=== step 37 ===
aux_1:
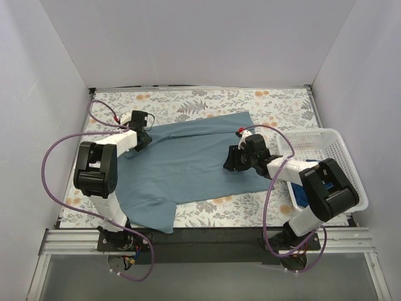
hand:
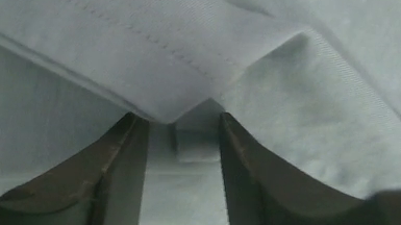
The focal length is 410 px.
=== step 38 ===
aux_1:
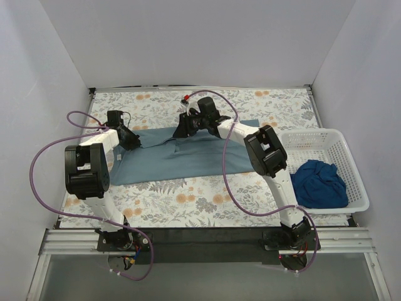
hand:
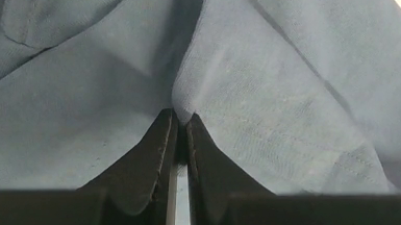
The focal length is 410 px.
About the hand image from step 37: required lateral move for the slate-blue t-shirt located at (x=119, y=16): Left.
